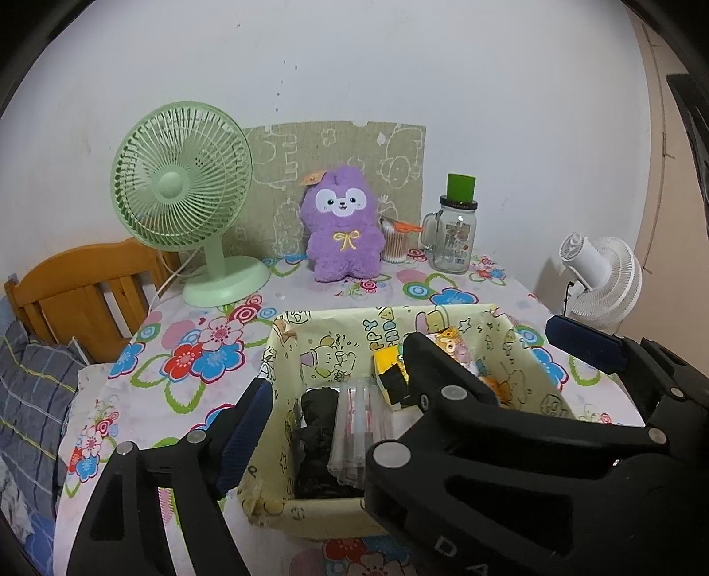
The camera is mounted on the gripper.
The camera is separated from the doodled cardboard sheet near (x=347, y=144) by 46.7 cm.
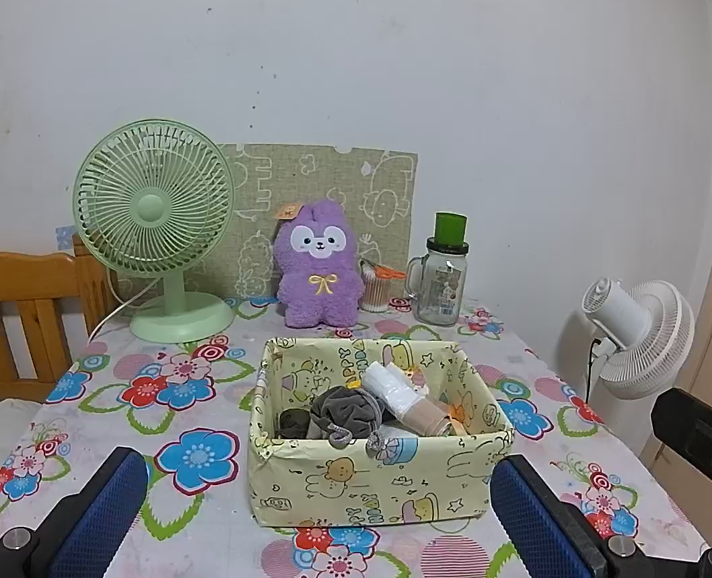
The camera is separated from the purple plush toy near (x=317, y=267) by 64.5 cm.
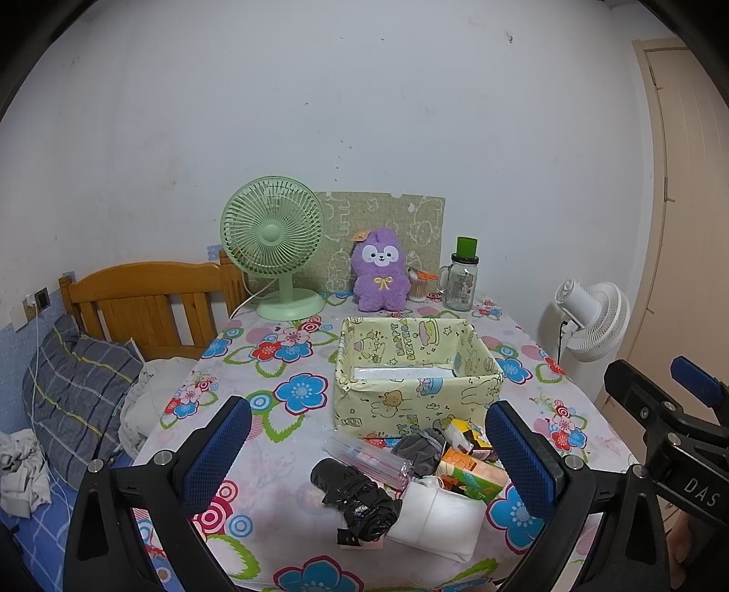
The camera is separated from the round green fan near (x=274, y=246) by 51.2 cm.
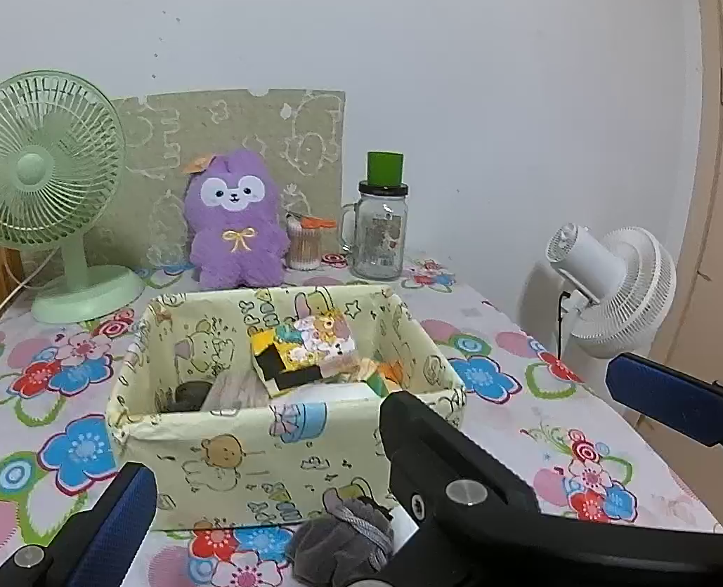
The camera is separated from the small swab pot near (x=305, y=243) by 64.4 cm.
